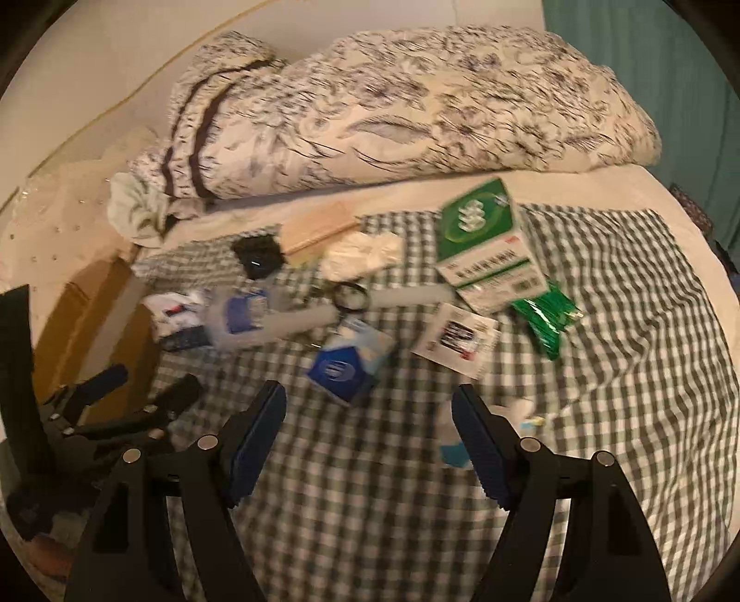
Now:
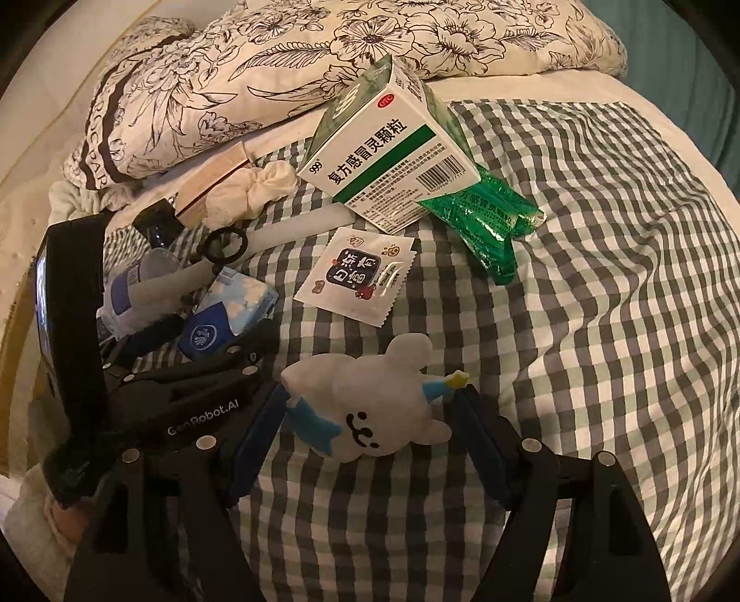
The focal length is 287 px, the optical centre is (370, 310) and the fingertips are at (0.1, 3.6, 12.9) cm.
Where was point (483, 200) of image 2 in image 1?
[546, 304]
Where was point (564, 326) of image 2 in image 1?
[584, 387]
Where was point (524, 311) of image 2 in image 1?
[562, 377]
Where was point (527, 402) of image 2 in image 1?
[559, 430]
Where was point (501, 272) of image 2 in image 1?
[551, 351]
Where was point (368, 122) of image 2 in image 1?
[493, 247]
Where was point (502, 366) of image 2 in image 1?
[547, 409]
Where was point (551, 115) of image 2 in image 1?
[595, 228]
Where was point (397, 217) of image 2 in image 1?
[489, 305]
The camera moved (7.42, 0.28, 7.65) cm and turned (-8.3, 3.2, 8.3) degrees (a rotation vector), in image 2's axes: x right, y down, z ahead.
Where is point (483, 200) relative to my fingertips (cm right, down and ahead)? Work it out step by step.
In image 1: (546, 304)
Lens distortion: too large to triangulate
Depth by eye ≈ 13.9 cm
Right of the camera ≈ 6.1 cm
Down from the camera ≈ -6.0 cm
From the fingertips = (right, down, depth) - fingertips = (6.1, -6.0, 13.9) - (0.1, 3.6, 12.9) = (6.0, -9.6, 1.0) cm
Would the fingertips close on that exact spot? no
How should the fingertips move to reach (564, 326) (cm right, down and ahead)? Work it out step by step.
In image 1: (584, 387)
Lens distortion: too large to triangulate
Depth by eye ≈ 11.1 cm
Right of the camera ≈ 9.1 cm
Down from the camera ≈ 0.7 cm
From the fingertips = (right, down, depth) - fingertips = (9.1, 0.7, 11.1) - (0.1, 3.6, 12.9) = (9.0, -2.9, -1.8) cm
Would the fingertips close on that exact spot? no
